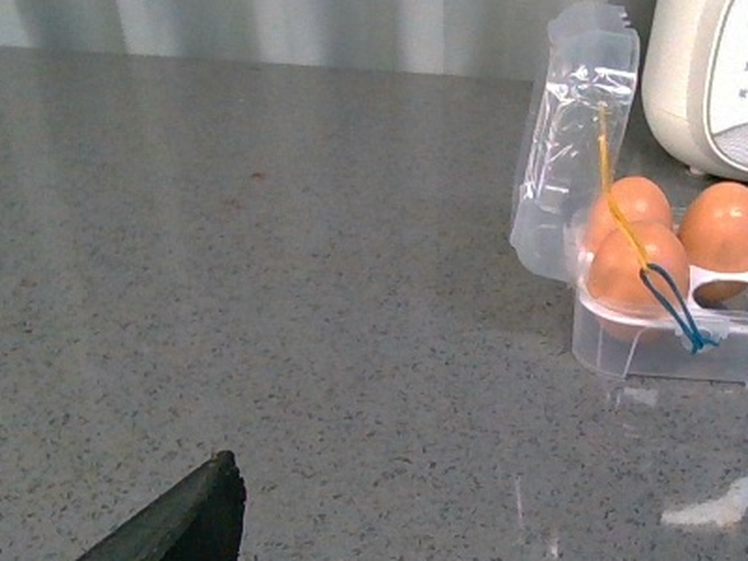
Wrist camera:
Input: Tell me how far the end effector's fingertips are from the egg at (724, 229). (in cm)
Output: Approximately 26.4 cm.
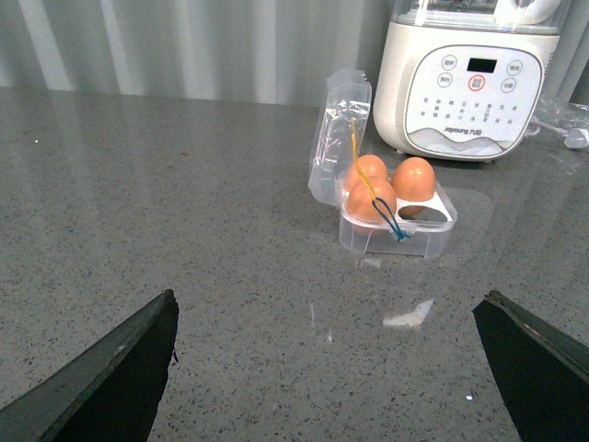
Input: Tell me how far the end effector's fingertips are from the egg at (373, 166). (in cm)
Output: Approximately 25.8 cm.
